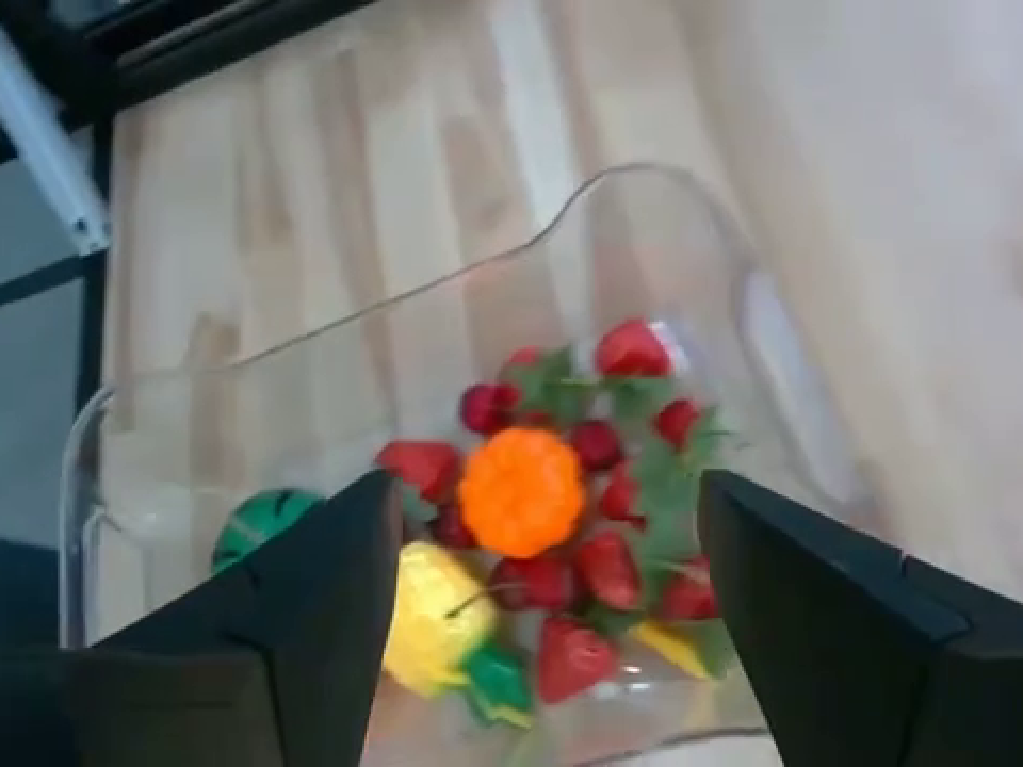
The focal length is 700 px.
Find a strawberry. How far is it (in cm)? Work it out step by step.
Pixel: (578, 659)
Opposite edges: (538, 659), (616, 659)
Apparent size = 616 - 538 = 78 px
Real size ≈ 2.9 cm
Depth = focal length · real size / apparent size = 700 · 2.9 / 78 = 26.0 cm
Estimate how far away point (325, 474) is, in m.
0.346
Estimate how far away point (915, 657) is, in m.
0.061
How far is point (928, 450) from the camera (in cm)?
26.6
